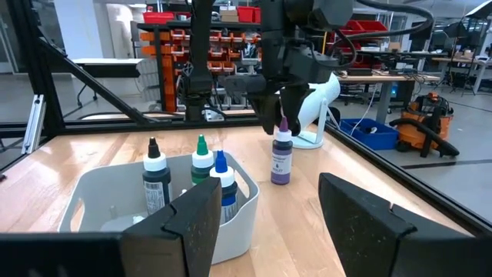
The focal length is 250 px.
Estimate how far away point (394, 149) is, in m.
2.622
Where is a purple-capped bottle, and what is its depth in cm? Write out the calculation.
Location: (282, 141)
Endpoints: (280, 184), (284, 117)
Size in pixels = √((284 − 280)² + (184 − 117)²) = 67 px
Real size ≈ 11.8 cm
Distance = focal length × real size / size in pixels = 250 × 11.8 / 67 = 44.0 cm
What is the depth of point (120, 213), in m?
0.348
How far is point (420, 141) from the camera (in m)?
2.443
